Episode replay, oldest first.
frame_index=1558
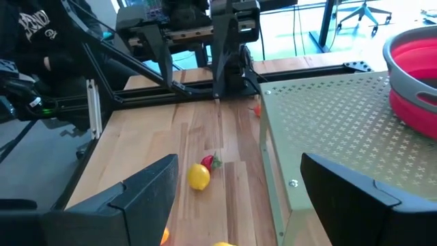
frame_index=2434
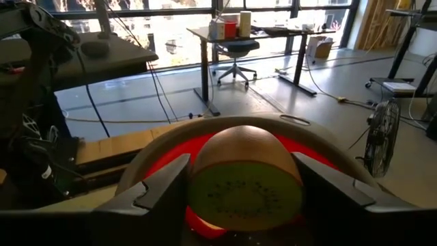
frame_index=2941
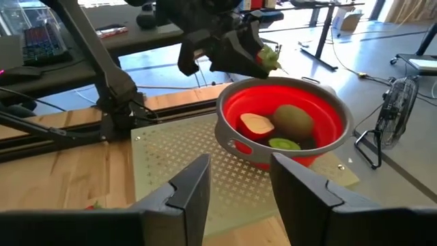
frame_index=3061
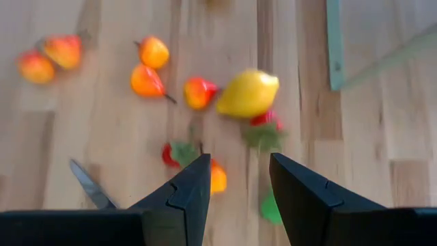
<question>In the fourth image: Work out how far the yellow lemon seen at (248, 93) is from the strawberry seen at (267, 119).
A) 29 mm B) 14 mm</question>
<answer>A</answer>
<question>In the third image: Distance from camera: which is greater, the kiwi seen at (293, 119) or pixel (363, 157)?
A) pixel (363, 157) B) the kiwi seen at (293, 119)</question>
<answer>A</answer>
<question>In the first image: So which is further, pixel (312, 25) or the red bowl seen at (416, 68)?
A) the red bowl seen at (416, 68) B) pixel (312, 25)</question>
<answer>B</answer>
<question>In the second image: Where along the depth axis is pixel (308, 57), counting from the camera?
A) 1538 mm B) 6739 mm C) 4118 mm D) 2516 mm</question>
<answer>C</answer>
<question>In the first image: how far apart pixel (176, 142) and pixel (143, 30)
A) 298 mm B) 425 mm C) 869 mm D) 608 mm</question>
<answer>A</answer>
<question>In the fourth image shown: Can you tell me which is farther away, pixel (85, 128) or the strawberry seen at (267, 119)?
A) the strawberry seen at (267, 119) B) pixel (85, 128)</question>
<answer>B</answer>
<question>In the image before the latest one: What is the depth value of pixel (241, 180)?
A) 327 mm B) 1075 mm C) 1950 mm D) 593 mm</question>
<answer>A</answer>
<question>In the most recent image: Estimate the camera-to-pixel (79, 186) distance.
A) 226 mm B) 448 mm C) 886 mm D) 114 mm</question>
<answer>A</answer>
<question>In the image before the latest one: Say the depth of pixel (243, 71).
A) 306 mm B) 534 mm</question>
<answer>A</answer>
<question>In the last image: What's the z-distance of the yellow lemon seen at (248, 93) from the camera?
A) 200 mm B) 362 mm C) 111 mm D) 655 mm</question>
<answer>A</answer>
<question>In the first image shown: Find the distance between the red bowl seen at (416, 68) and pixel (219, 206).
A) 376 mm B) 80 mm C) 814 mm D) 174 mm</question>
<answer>A</answer>
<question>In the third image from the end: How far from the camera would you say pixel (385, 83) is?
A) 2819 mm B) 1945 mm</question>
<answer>A</answer>
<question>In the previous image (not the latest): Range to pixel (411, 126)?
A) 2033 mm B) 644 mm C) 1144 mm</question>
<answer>A</answer>
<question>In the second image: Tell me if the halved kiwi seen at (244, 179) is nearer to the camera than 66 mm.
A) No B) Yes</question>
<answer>A</answer>
